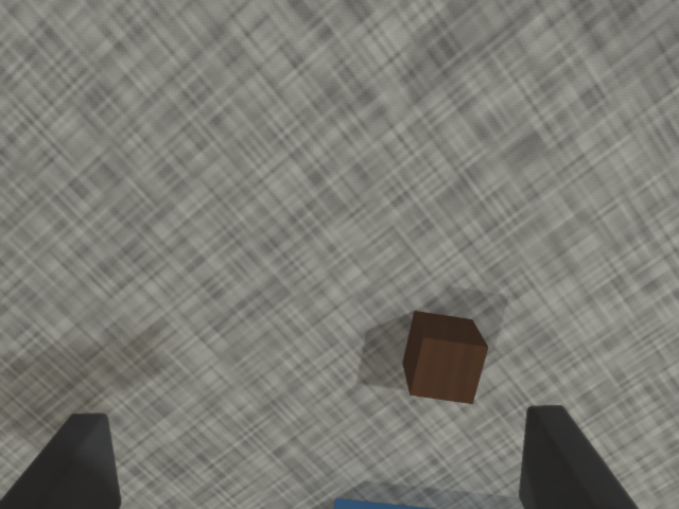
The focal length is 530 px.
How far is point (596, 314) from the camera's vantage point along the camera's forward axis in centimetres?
23.9

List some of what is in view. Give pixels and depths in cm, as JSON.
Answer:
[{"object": "cube", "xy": [444, 357], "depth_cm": 21.5}]

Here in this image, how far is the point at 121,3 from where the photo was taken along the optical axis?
7.85 inches

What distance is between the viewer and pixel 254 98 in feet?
0.688

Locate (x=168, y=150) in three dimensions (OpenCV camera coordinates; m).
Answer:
(-0.069, -0.042, 0.216)

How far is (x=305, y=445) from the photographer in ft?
0.849

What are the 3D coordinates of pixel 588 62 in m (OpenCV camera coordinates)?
(0.096, -0.074, 0.206)

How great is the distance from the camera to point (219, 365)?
245 millimetres

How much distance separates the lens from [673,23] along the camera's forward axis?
7.97 inches

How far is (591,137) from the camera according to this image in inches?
8.47

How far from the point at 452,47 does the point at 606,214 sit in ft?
0.313

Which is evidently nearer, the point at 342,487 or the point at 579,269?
the point at 579,269

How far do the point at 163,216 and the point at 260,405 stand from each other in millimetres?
98

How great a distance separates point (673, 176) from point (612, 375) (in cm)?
9.3

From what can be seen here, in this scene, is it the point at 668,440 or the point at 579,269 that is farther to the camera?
the point at 668,440

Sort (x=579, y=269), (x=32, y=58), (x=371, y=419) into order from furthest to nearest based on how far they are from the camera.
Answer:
1. (x=371, y=419)
2. (x=579, y=269)
3. (x=32, y=58)

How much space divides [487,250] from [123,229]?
15.5cm

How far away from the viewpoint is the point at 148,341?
0.792 ft
